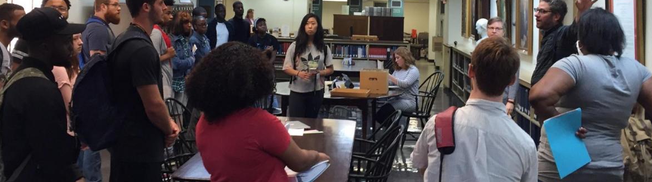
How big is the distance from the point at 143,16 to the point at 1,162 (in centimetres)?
104

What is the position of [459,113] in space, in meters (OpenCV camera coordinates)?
(0.41, 0.07, 1.99)

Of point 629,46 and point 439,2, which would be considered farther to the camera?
point 439,2

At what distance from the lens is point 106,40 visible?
15.8 ft

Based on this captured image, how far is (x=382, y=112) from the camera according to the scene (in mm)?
6777

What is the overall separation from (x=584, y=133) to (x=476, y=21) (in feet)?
30.1

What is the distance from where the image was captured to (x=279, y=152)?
6.22ft

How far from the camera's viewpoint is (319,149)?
138 inches

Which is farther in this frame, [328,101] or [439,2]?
[439,2]

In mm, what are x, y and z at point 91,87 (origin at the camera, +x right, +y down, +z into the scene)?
(-971, -16, 2648)

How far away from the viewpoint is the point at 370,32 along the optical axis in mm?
12544

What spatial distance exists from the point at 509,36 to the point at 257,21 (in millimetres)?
3943

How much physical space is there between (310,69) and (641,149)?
117 inches

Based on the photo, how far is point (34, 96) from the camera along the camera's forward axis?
81.0 inches

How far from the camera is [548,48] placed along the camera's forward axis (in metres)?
3.74

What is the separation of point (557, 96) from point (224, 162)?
128 centimetres

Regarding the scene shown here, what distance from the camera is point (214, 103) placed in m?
1.89

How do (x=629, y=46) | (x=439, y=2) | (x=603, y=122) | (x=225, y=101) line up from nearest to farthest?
(x=225, y=101), (x=603, y=122), (x=629, y=46), (x=439, y=2)

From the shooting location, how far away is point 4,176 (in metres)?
2.11

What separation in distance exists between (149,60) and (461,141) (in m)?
1.37

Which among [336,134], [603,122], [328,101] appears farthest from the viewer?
[328,101]

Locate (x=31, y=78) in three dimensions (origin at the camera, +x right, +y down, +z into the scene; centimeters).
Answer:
(-97, -4, 210)

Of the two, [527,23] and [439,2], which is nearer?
[527,23]
